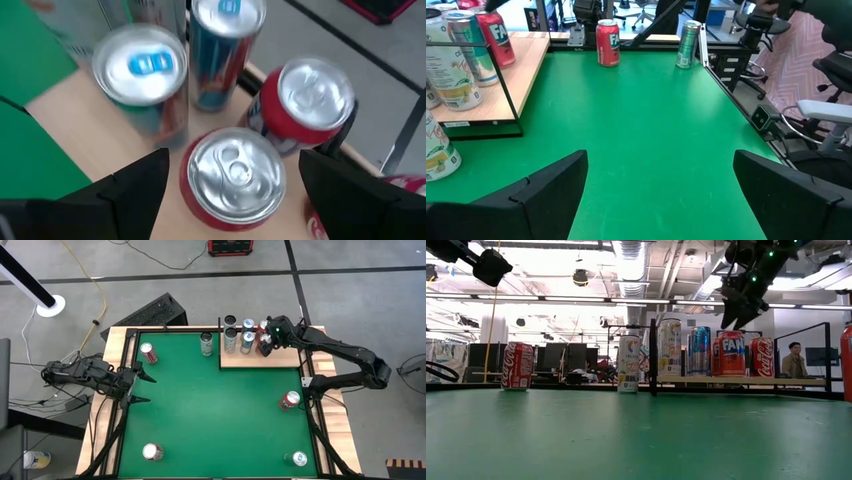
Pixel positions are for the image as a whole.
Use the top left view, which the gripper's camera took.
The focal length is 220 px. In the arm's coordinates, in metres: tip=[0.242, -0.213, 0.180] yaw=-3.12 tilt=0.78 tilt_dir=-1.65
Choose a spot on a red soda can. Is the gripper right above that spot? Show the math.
Red soda can: pixel (232, 177)
Spot straight below the gripper: (236, 158)
Error right in the image ≈ -0.002 m
Error up in the image ≈ -0.009 m
Image right, in the arm's axes = (cos(yaw), sin(yaw)) = (cos(-3.12), sin(-3.12)) = (-1.000, -0.022)
Image up, in the arm's axes = (-sin(yaw), cos(yaw)) = (0.022, -1.000)
Move = error right * image right + error up * image up = -0.002 * (-1.000, -0.022) + (-0.009) * (0.022, -1.000) = (0.002, 0.009) m
Goal = tip + move = (0.242, -0.213) + (0.002, 0.009) = (0.244, -0.204) m
Length of the move = sqrt(0.002^2 + 0.009^2) = 0.009 m
Lined up (within 0.02 m)? 0.009 < 0.02, so yes
